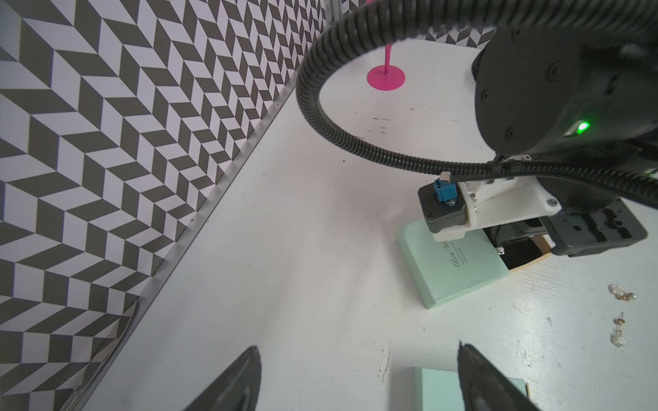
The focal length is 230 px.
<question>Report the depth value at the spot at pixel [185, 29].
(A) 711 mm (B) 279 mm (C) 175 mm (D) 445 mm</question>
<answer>(B) 279 mm</answer>
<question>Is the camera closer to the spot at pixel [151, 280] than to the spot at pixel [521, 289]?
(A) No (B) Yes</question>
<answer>(A) No</answer>
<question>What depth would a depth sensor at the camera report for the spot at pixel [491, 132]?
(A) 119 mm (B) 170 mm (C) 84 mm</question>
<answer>(A) 119 mm</answer>
